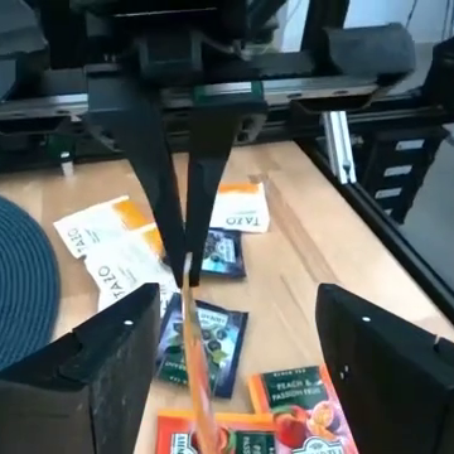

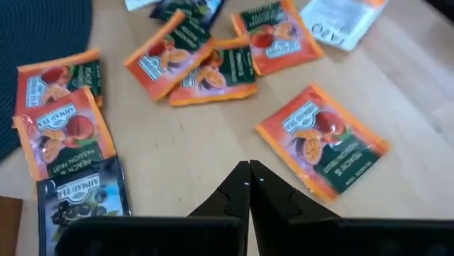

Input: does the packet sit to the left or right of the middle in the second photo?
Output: right
